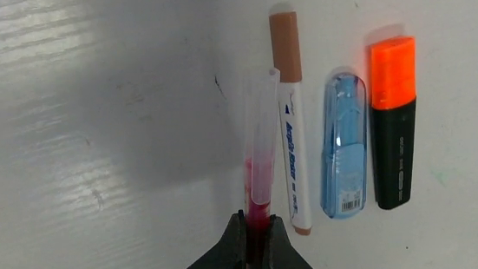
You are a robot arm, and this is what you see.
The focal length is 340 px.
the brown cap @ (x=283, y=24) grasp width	1.2 centimetres
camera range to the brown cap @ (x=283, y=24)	15.2 centimetres
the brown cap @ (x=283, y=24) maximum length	3.0 centimetres
